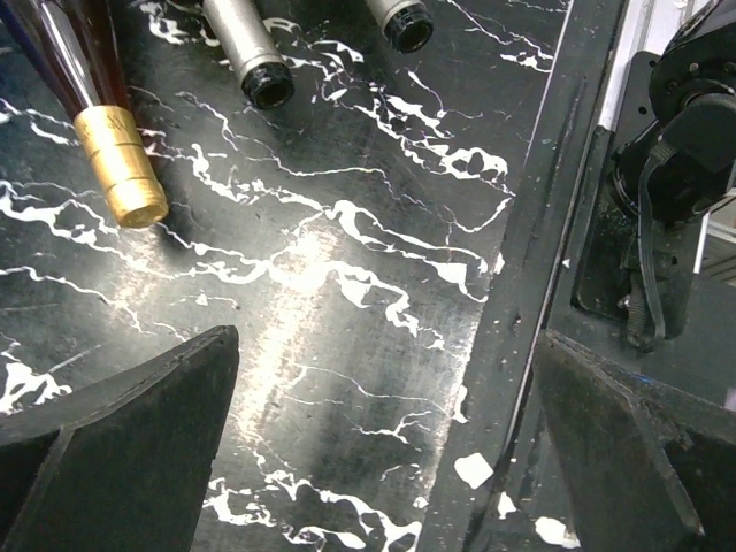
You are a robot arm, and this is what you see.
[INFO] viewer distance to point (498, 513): 0.278 meters.
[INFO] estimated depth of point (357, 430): 0.284 meters.
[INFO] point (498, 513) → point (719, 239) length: 0.233 meters.
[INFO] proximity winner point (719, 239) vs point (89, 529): Point (89, 529).
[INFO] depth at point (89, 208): 0.315 meters.
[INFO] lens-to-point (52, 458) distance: 0.071 meters.
